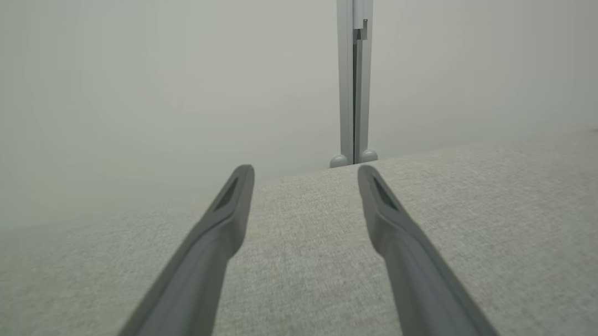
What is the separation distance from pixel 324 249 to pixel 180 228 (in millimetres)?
130

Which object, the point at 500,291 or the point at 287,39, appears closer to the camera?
the point at 500,291

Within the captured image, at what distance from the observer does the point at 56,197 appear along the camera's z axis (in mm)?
493

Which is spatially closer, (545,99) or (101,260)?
(101,260)

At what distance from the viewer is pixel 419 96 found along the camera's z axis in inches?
22.04

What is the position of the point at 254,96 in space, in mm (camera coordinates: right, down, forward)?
(-79, -129, 486)

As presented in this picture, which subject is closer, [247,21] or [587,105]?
[247,21]

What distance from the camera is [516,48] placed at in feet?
1.82

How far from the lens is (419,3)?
47.5 centimetres

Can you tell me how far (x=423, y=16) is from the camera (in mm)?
486

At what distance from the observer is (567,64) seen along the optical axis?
595mm

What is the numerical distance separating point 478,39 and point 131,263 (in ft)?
2.24

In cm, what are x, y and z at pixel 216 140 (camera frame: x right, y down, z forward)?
(-15.0, -5.1, 50.7)

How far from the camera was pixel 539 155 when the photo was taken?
261 mm

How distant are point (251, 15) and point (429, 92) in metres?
0.39

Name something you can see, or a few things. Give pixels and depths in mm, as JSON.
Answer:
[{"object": "grey upright post", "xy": [354, 63], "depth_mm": 508}]

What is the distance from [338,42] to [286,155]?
235 millimetres

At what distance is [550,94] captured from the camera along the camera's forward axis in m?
0.62
